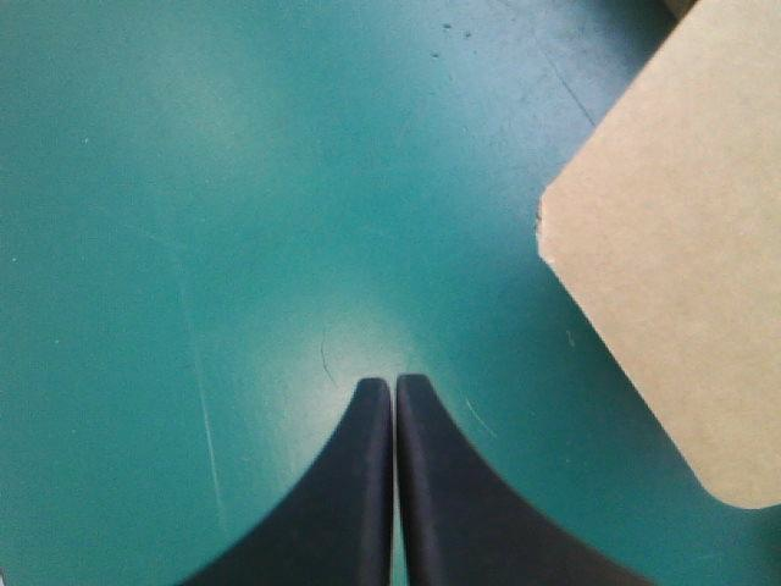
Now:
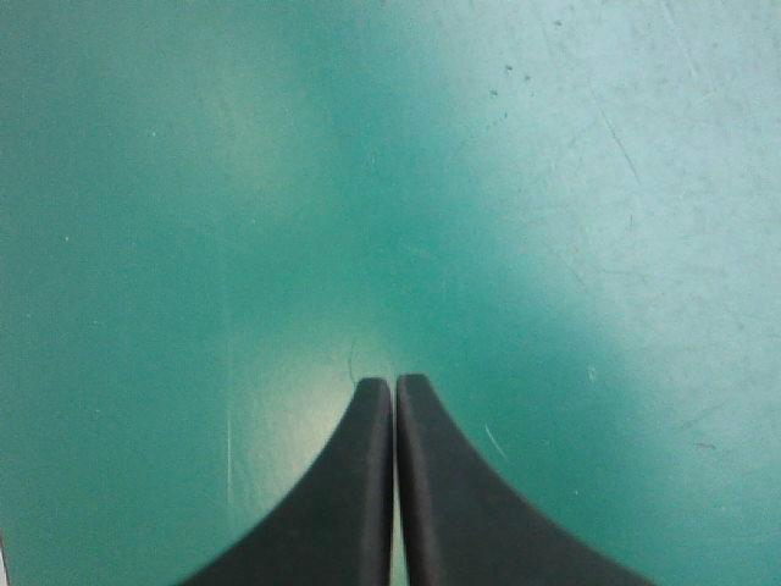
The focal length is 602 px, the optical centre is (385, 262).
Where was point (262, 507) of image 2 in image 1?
[259, 501]
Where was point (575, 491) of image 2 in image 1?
[562, 457]
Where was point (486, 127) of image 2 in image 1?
[434, 93]
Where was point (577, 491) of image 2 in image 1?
[564, 456]
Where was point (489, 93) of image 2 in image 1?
[430, 56]
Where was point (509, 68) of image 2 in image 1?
[448, 27]
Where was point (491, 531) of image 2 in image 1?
on the gripper
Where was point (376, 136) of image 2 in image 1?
[324, 116]
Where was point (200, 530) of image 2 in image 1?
[203, 529]
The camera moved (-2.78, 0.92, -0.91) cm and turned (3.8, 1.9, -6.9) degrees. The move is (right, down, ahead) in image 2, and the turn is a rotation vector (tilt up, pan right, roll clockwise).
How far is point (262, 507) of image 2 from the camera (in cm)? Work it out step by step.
Same point in image 1: (259, 501)
Lens distortion: small
Without the rotation = (259, 501) rotated by (-3.8, -1.9, 6.9) degrees = (203, 532)
Shift in x = 203 − 262 = -59 px
Pixels from centre = 203 − 385 = -182 px
Depth = (focal length × move right − pixels from centre × move ahead) / shift = (602 × (-2.78) − (-182) × (-0.91)) / (-59) = (-1673.56 − 165.62) / (-59) = -1839.18 / (-59) = 31.2 cm
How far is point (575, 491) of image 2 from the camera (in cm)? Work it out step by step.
Same point in image 1: (562, 457)
Lens distortion: small
Without the rotation = (562, 457) rotated by (-3.8, -1.9, 6.9) degrees = (517, 519)
Shift in x = 517 − 575 = -58 px
Pixels from centre = 517 − 385 = 132 px
Depth = (focal length × move right − pixels from centre × move ahead) / shift = (602 × (-2.78) − 132 × (-0.91)) / (-58) = (-1673.56 − (-120.12)) / (-58) = -1553.44 / (-58) = 26.8 cm
